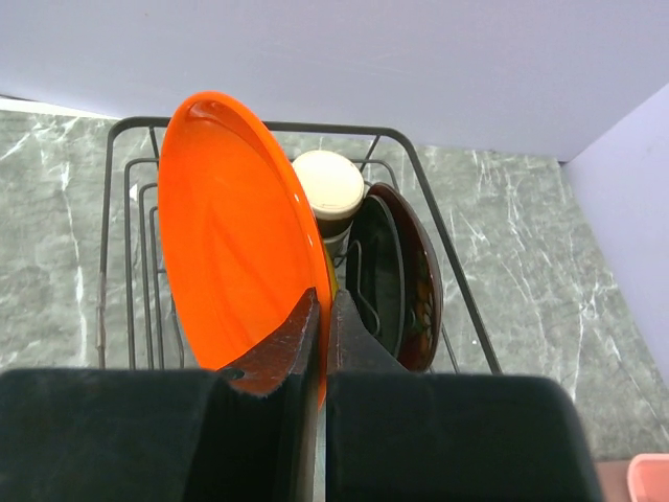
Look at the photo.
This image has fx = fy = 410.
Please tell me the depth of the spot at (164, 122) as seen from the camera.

307 mm.

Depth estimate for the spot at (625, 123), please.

581 mm.

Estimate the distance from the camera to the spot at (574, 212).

602 mm.

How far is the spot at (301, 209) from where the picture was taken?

129 mm.

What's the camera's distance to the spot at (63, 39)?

356 mm.

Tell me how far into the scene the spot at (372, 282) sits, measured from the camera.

328 mm.

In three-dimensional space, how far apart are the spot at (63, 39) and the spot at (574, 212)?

649 mm.

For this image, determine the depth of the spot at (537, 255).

535 mm.

